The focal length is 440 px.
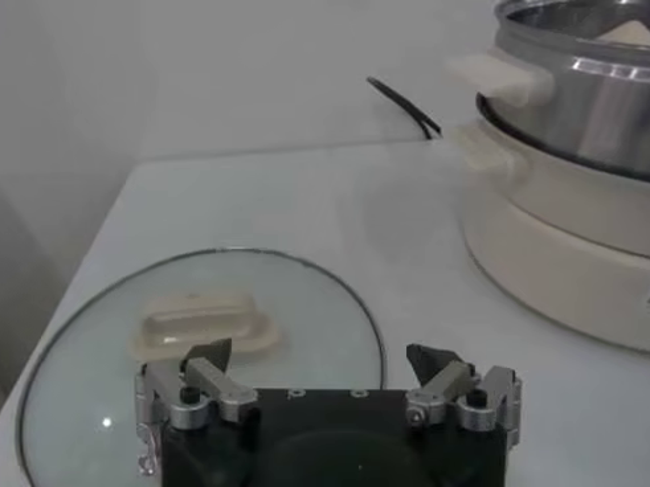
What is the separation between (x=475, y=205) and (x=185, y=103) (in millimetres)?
413

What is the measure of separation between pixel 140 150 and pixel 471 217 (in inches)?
18.55

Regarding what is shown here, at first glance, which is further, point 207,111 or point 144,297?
point 207,111

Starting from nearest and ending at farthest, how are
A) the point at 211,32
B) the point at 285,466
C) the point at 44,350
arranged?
the point at 285,466 < the point at 44,350 < the point at 211,32

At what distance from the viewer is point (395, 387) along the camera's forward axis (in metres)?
0.341

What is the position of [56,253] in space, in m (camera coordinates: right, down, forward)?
(-0.456, 0.017, 0.708)

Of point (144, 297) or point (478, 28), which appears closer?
point (144, 297)

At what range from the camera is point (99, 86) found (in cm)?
56.9

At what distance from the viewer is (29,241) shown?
2.252 feet

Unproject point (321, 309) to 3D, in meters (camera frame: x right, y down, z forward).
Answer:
(-0.004, 0.060, 0.400)

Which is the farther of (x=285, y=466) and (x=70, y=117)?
(x=70, y=117)

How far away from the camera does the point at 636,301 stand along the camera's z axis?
0.338 metres

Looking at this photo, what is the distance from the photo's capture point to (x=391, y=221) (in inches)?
20.50

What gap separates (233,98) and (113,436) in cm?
46.4

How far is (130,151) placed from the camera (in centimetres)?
62.8

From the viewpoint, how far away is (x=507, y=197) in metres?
0.378

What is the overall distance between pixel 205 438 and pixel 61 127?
0.607 metres

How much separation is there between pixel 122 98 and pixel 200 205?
0.198m

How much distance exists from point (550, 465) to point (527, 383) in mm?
64

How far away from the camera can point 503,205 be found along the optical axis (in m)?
0.388

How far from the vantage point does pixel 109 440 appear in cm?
29.3

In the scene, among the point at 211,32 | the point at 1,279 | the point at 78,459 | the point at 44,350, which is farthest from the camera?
the point at 1,279

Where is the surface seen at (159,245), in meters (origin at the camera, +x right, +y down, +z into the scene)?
(-0.187, 0.002, 0.480)
